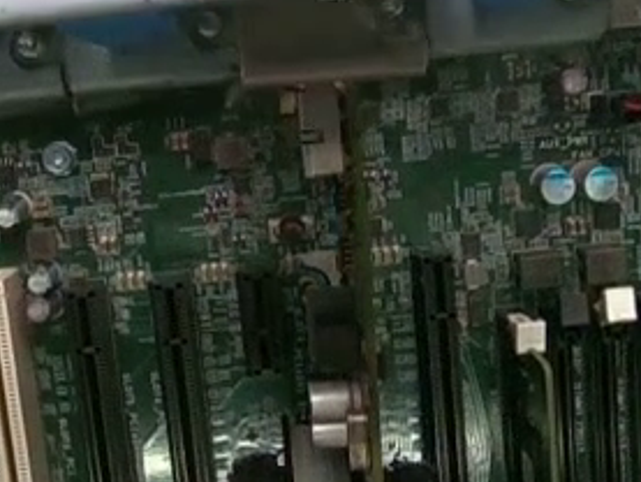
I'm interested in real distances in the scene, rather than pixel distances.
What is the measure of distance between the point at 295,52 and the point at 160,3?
4.1 centimetres

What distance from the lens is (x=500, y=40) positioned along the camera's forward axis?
104 mm

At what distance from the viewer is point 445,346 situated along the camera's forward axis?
21.7 centimetres

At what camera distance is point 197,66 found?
103 mm

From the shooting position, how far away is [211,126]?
0.210m

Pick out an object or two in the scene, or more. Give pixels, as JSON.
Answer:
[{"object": "thin flat gpu", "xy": [325, 446]}]

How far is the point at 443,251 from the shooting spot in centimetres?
21.4

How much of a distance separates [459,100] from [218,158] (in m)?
0.057

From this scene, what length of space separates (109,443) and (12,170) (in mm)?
69

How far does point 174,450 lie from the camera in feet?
0.728

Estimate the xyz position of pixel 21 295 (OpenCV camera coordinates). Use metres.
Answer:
(-0.070, 0.013, 0.211)

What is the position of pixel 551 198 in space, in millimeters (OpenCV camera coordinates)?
(52, -10, 209)

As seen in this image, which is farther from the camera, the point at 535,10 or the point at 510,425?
the point at 510,425

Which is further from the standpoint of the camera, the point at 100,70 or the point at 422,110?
the point at 422,110

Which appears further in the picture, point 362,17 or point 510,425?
point 510,425

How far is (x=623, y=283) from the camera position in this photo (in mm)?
218

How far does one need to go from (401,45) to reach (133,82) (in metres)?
0.031

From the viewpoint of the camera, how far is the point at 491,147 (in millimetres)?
214
